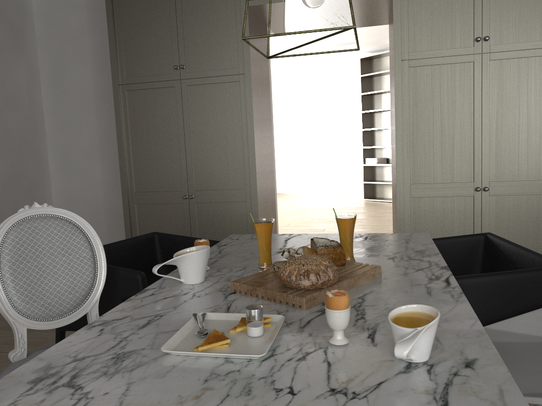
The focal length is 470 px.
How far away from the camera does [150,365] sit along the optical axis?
0.86 metres

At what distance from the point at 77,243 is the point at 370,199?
6.84m

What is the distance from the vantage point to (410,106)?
3027 mm

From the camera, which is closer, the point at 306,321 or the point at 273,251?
the point at 306,321

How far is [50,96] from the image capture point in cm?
415

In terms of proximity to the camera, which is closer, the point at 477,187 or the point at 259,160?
the point at 477,187

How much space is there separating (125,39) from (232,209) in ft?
4.77

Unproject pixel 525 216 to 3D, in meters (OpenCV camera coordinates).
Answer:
(1.60, 0.09, 2.96)

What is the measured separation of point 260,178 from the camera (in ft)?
11.1

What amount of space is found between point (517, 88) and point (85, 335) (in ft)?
9.34

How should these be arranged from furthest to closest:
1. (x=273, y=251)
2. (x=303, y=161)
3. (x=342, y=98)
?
(x=303, y=161) → (x=342, y=98) → (x=273, y=251)

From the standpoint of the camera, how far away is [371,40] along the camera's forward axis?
6.93m

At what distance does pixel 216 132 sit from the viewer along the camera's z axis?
3.33 m

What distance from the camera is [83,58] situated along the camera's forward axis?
404cm

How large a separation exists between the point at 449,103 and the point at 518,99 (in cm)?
40

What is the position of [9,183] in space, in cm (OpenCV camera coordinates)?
(-210, -16, 378)

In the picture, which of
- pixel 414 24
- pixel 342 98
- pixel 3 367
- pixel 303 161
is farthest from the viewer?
pixel 303 161

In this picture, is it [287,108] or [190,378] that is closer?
[190,378]

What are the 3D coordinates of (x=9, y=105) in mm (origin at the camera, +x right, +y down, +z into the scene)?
(-2114, -786, 3799)

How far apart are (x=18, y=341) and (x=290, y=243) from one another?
3.28 ft

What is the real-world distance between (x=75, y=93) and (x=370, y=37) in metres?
4.35

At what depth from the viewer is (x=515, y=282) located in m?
1.35

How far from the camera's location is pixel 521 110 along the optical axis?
2.89 metres
